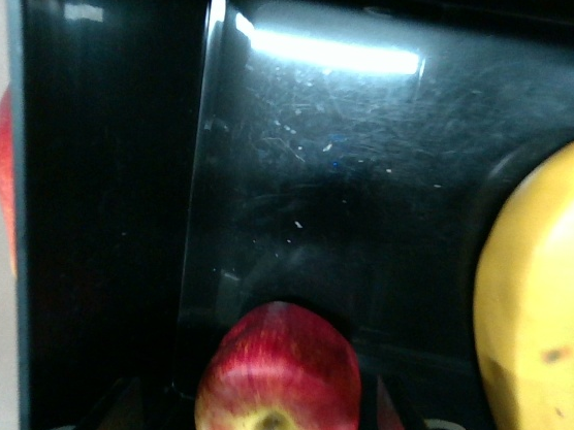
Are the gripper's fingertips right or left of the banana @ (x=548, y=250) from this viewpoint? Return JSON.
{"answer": "left"}
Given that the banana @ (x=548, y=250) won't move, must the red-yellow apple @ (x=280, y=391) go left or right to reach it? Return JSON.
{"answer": "right"}
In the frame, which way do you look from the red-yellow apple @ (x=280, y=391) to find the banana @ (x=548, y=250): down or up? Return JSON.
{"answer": "up"}
